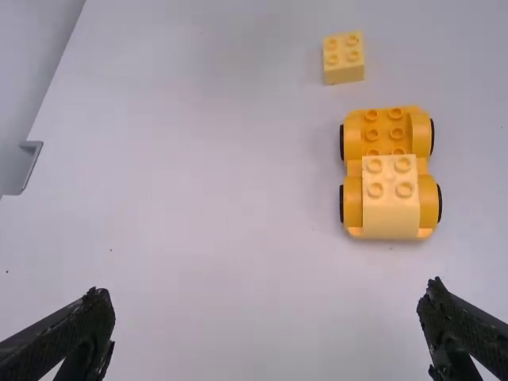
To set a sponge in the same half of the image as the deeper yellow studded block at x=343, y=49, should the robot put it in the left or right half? right
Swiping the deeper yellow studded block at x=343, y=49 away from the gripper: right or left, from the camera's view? right
